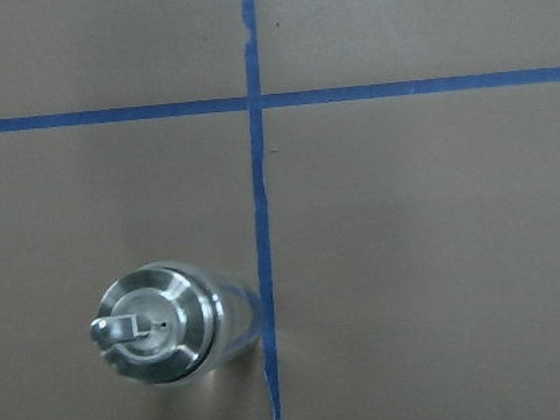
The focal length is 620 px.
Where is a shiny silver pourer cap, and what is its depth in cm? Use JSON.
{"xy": [154, 327], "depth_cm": 26.7}
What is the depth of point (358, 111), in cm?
44.4
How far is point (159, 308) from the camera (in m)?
0.268
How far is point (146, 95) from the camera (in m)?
0.462
